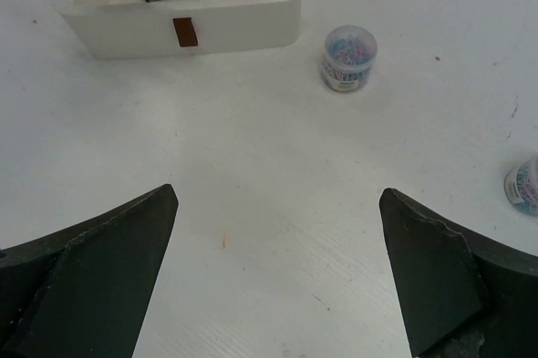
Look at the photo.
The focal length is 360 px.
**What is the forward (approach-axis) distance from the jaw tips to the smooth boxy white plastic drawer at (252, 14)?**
29.6 centimetres

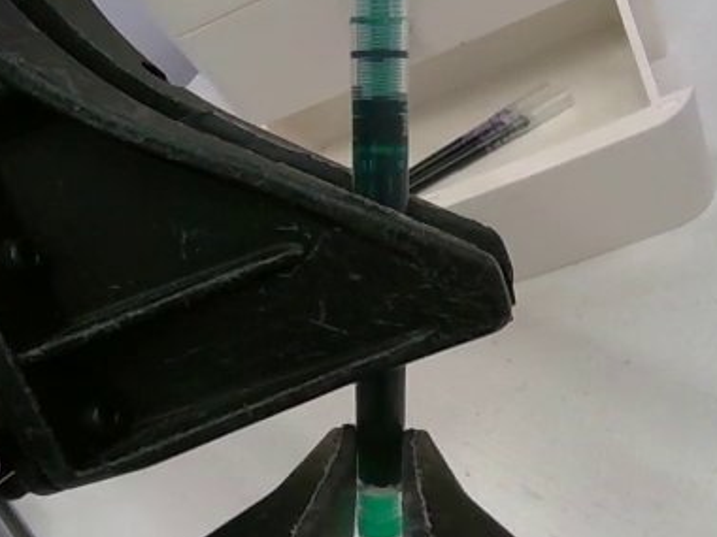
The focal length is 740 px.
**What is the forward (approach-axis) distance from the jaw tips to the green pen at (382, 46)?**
3.6 centimetres

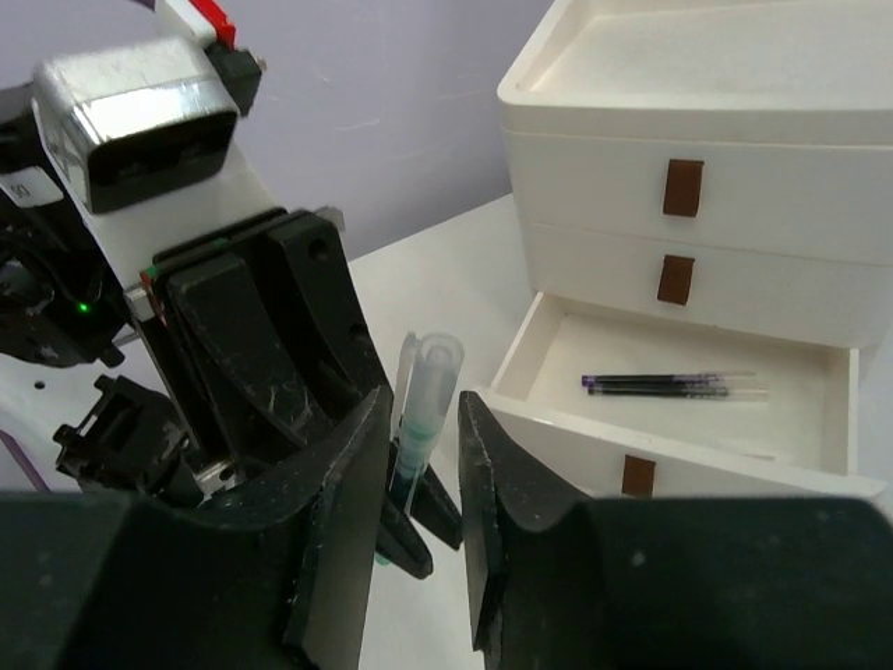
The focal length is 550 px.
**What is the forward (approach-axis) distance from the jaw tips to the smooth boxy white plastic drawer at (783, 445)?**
12.1 centimetres

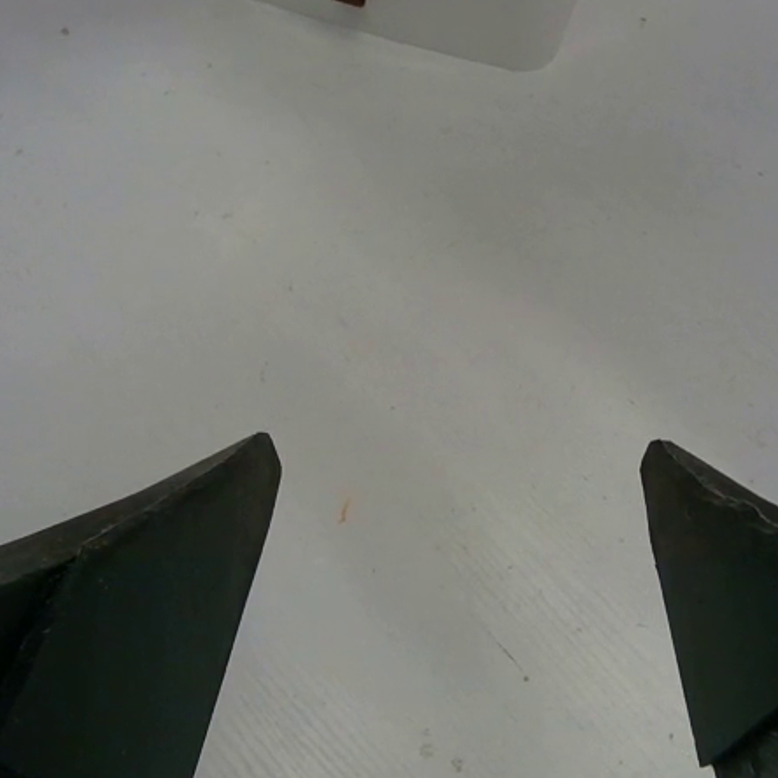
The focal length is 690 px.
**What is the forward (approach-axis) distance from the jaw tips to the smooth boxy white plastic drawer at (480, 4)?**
38.1 centimetres

